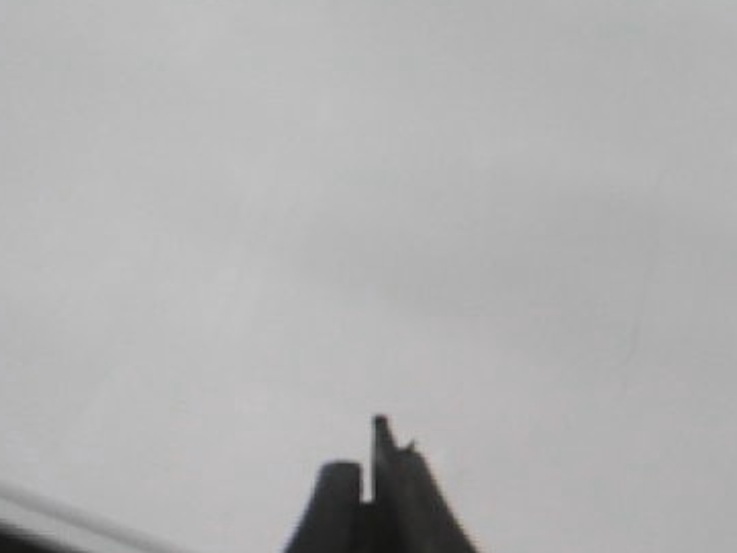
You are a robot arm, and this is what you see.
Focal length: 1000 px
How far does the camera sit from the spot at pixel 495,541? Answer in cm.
41 cm
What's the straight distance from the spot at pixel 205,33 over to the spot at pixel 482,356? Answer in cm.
16 cm
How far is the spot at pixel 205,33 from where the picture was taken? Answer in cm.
38 cm
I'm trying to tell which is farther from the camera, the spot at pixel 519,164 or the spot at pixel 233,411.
the spot at pixel 233,411
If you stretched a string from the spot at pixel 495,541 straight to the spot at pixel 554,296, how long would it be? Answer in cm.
11 cm
